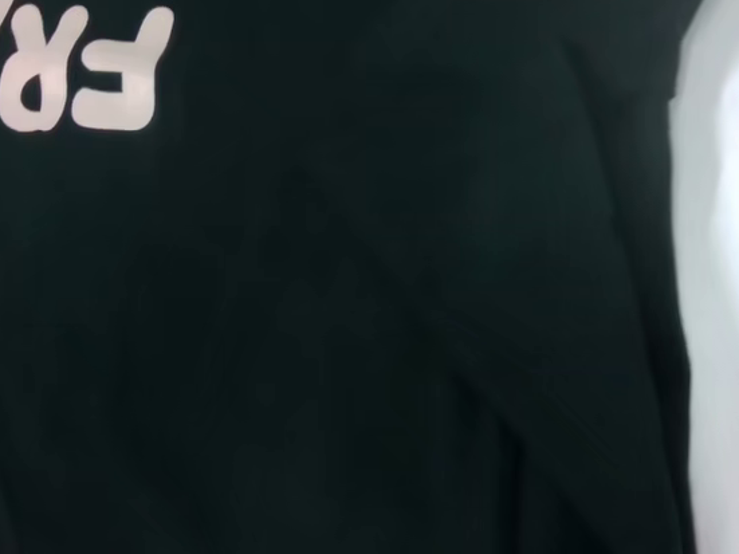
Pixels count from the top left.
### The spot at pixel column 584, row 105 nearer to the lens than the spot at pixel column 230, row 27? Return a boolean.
true

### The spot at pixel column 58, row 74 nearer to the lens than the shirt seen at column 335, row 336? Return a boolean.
false

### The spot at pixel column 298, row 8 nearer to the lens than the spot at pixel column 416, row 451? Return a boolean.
false

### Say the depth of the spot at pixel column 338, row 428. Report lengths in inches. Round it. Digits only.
9

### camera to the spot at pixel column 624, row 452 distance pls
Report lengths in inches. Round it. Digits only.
8

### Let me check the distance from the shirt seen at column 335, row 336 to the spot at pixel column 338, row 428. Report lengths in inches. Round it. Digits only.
1

